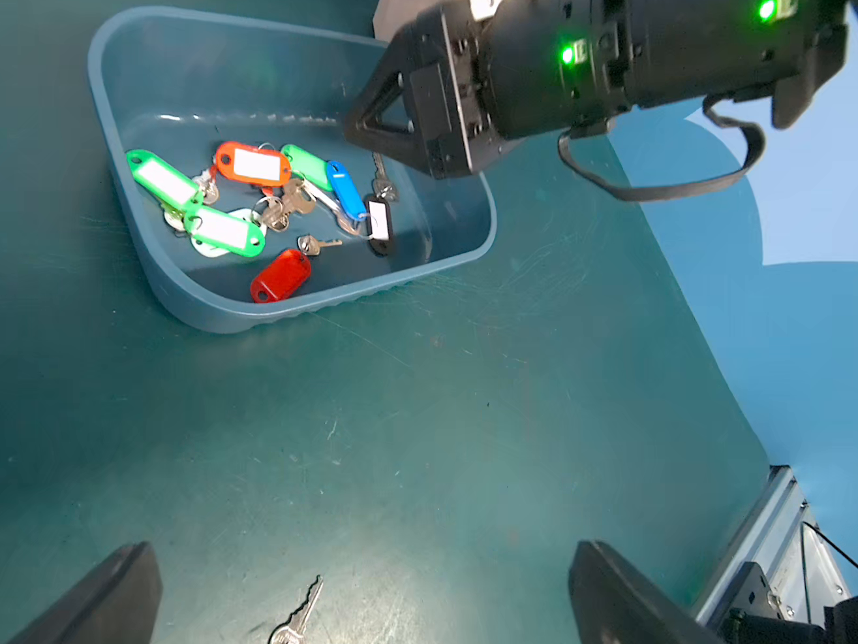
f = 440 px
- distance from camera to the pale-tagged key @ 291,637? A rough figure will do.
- Roughly 0.22 m.
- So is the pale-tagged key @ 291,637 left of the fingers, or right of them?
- Left.
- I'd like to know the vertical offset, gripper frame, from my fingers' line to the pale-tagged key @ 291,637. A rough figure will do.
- Down 0.15 m.
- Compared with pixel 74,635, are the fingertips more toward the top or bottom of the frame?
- Top.
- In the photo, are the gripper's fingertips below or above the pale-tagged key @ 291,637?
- Above.
